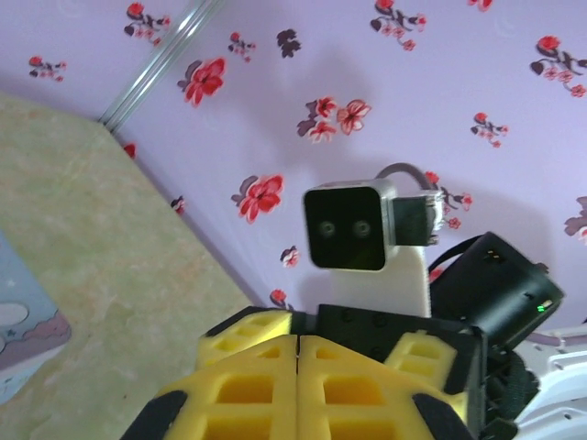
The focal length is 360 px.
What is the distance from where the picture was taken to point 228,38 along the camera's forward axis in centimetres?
75.0

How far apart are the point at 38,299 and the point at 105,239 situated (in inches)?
9.51

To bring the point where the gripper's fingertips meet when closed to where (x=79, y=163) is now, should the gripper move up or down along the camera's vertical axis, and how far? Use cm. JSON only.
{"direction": "up", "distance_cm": 12.1}

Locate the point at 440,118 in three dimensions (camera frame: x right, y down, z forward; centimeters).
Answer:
(27.2, -18.7, 66.2)

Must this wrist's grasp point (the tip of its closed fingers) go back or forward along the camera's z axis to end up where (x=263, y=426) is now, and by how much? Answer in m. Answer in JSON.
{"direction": "back", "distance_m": 0.039}

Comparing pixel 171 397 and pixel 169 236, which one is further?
pixel 169 236

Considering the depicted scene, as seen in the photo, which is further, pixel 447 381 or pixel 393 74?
pixel 393 74

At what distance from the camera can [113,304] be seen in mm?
419

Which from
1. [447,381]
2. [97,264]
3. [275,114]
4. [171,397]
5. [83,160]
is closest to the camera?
[171,397]

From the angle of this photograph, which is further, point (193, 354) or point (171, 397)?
point (193, 354)

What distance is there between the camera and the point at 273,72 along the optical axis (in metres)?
0.731

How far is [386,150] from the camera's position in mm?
687

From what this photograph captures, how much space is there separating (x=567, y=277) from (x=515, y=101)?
32.2 centimetres

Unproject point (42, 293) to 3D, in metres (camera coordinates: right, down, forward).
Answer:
(-0.190, 0.056, 0.270)

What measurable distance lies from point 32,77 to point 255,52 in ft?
1.320

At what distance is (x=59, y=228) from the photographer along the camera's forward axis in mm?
443

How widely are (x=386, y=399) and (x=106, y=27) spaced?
774mm

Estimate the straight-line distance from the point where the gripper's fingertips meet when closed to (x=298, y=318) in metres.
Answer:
0.078

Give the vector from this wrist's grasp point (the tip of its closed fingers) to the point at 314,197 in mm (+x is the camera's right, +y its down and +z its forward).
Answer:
(9, -41, 83)

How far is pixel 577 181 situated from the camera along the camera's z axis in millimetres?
614

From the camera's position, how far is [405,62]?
0.673 meters

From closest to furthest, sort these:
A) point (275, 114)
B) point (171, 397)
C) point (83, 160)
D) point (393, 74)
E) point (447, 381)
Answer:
point (171, 397) < point (447, 381) < point (83, 160) < point (393, 74) < point (275, 114)

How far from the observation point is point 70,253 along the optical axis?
1.396 feet

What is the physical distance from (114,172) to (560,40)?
815mm

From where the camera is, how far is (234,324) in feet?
0.529

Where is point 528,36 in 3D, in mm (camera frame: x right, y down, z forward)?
(412, -321, 624)

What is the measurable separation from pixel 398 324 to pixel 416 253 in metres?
0.033
